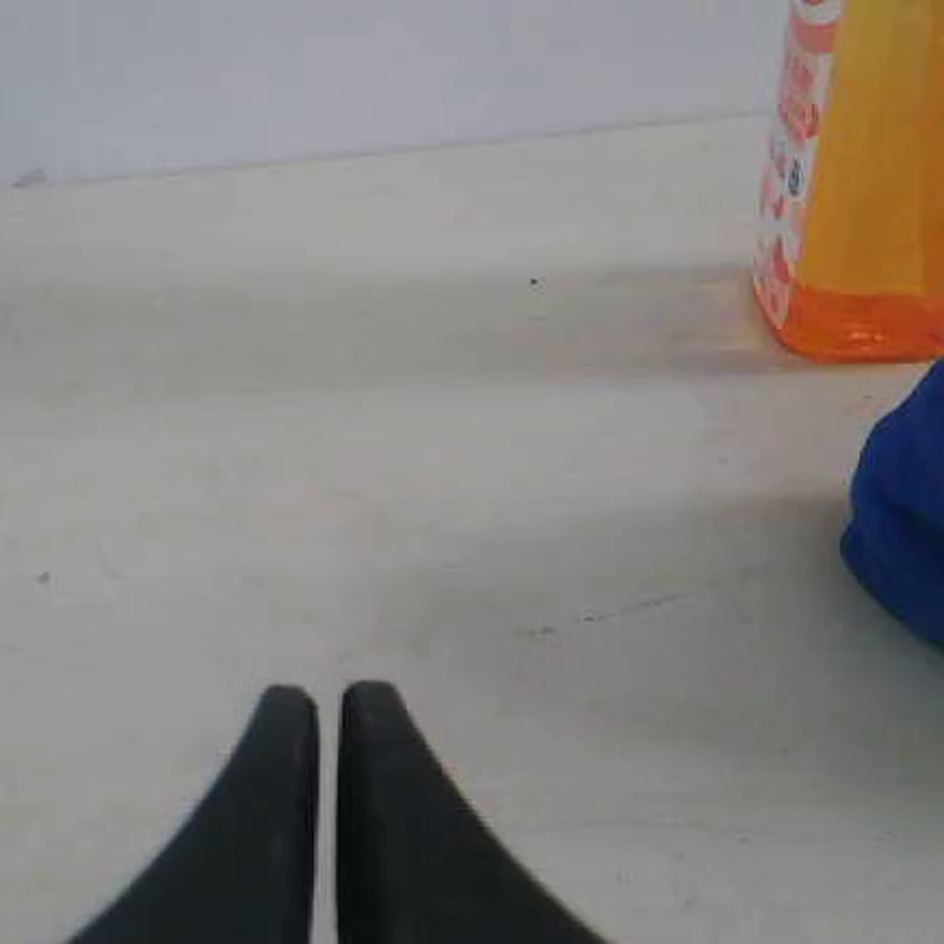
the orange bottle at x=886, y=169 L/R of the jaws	right
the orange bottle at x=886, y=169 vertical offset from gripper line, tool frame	up 4.0 centimetres
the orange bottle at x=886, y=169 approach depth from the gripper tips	29.9 centimetres
